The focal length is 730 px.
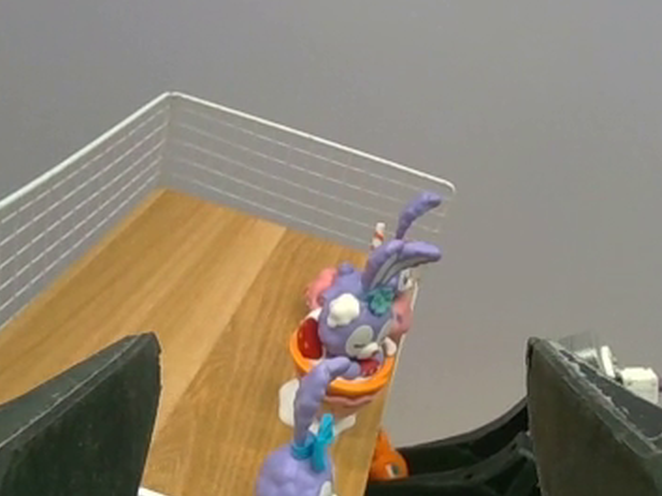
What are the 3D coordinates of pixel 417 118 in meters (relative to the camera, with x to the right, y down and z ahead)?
(0.085, -0.125, 0.699)

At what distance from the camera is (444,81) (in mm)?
677

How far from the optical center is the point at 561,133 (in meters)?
0.69

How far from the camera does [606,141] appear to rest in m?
0.69

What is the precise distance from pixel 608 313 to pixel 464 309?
0.527 ft

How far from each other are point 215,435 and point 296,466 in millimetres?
86

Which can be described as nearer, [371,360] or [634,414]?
[634,414]

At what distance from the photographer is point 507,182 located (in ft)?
2.38

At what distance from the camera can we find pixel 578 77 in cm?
66.2

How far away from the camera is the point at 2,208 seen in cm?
33.2

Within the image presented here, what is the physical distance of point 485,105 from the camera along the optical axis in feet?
2.25

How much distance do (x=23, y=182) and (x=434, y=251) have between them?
0.59 meters

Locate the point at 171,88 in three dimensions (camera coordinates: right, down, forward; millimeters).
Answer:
(-152, -153, 709)

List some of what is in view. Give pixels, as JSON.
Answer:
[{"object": "orange cup", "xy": [354, 386]}]

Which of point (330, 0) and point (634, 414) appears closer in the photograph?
point (634, 414)

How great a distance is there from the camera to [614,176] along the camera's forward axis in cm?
71.0

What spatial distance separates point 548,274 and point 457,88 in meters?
0.23

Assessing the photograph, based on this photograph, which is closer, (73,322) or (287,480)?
(287,480)
